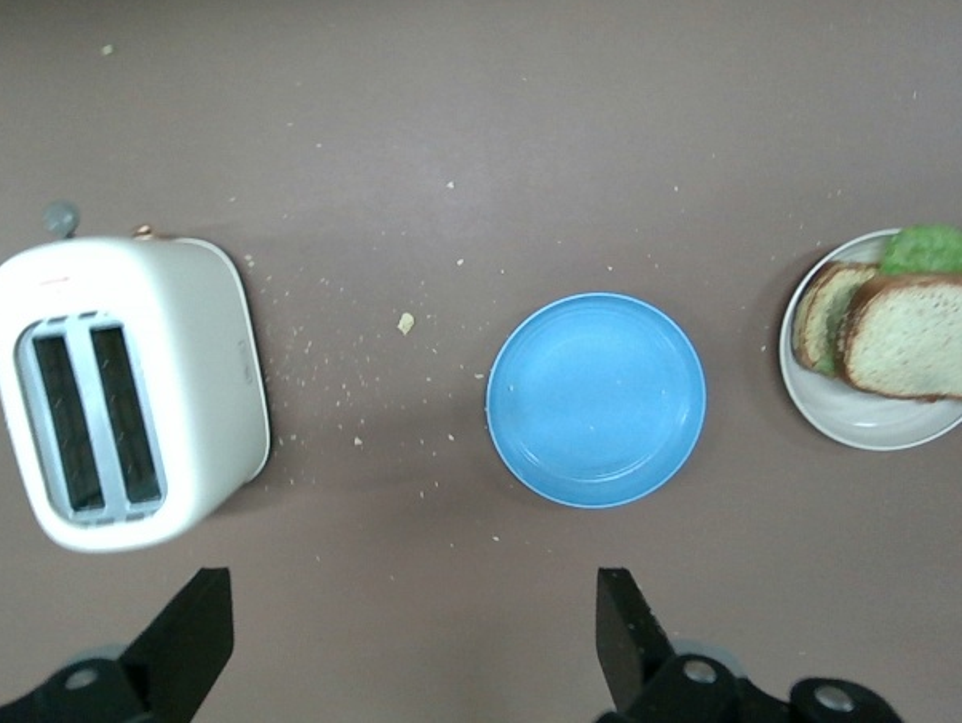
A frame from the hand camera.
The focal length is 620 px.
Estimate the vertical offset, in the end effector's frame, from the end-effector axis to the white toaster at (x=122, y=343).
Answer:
Estimate: 3.9 cm up.
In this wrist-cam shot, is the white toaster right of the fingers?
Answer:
No
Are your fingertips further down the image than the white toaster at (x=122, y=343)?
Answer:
Yes.
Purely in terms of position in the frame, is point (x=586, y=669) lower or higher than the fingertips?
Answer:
Point (x=586, y=669) is lower in the frame.
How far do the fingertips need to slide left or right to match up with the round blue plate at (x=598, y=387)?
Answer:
Probably 14.3 cm right.
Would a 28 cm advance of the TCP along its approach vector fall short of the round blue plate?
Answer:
Yes
